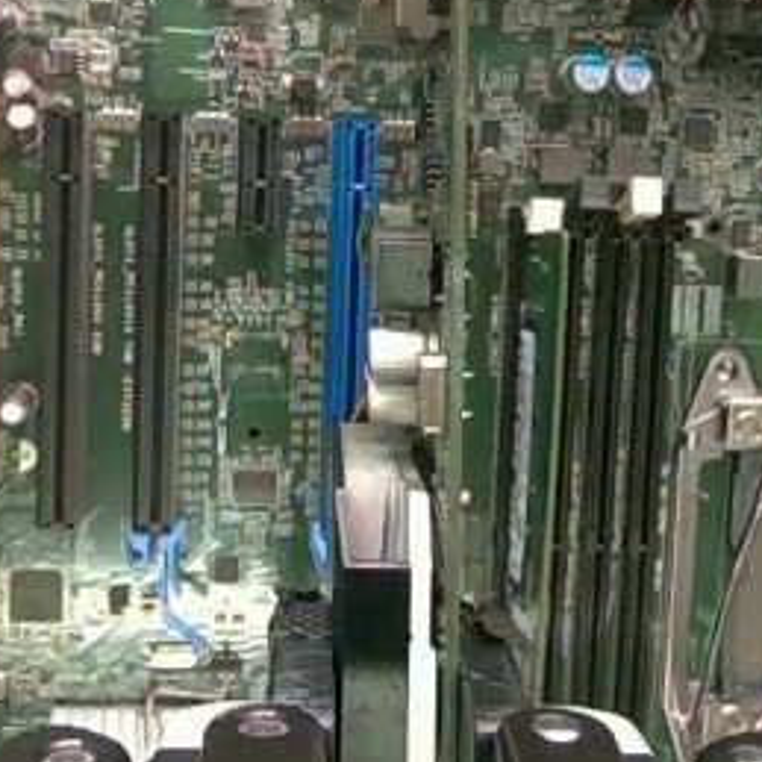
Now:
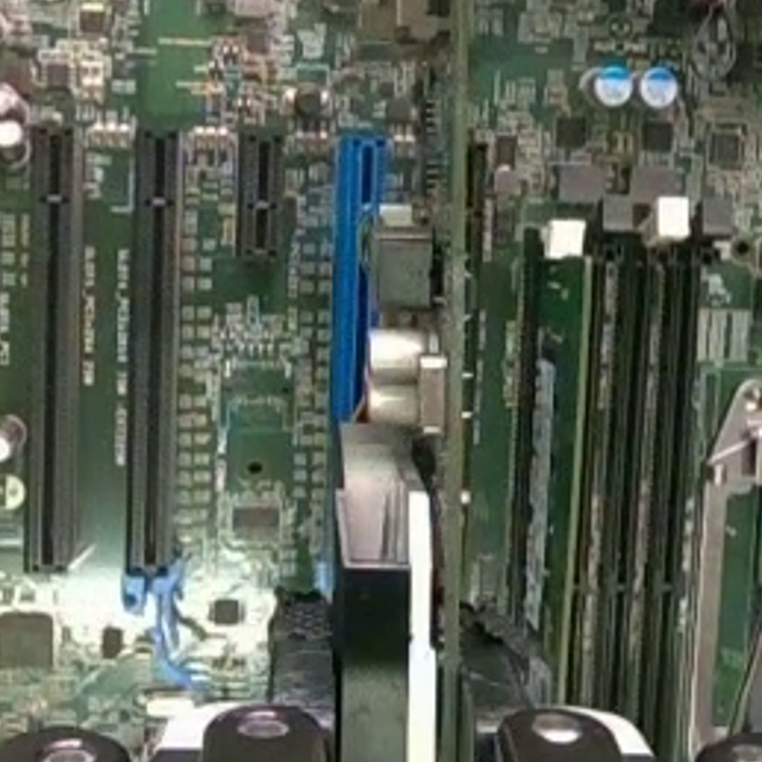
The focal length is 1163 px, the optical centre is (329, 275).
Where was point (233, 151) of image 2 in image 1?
[234, 134]
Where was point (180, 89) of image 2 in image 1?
[184, 76]
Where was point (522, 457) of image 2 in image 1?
[506, 423]
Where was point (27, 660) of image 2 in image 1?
[38, 614]
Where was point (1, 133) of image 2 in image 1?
[15, 116]
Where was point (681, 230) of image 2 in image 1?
[654, 208]
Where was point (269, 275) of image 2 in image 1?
[266, 250]
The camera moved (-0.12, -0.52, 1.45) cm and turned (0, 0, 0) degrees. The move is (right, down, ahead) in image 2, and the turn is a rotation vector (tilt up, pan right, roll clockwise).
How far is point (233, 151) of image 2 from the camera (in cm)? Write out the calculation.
Same point in image 1: (234, 134)
Lens distortion: small
Without the rotation = (234, 134) rotated by (0, 0, 0) degrees = (234, 134)
Disparity in y = 134 - 151 = -17 px
Pixels from centre = 134 - 275 = -141 px
Depth = (focal length * move down - pixels from centre * move ahead) / disparity = (1163 * (-0.52) - (-141) * 1.45) / (-17) = (-604.76 - (-204.45)) / (-17) = -400.31 / (-17) = 23.5 cm
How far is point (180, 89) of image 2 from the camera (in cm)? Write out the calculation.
Same point in image 1: (184, 76)
Lens distortion: small
Without the rotation = (184, 76) rotated by (0, 0, 0) degrees = (184, 76)
Disparity in y = 76 - 89 = -13 px
Pixels from centre = 76 - 275 = -199 px
Depth = (focal length * move down - pixels from centre * move ahead) / disparity = (1163 * (-0.52) - (-199) * 1.45) / (-13) = (-604.76 - (-288.55)) / (-13) = -316.21 / (-13) = 24.3 cm
